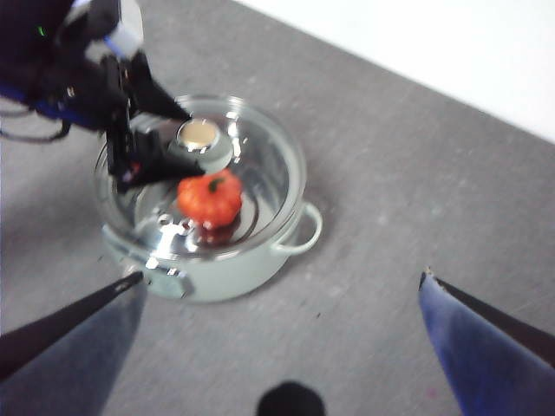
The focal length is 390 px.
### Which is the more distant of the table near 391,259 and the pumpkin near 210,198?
The table.

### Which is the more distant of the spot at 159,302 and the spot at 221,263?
The spot at 159,302.

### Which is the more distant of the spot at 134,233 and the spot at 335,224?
The spot at 335,224.

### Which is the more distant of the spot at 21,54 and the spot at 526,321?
The spot at 526,321.

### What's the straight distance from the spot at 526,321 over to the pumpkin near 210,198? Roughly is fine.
Approx. 45 cm.

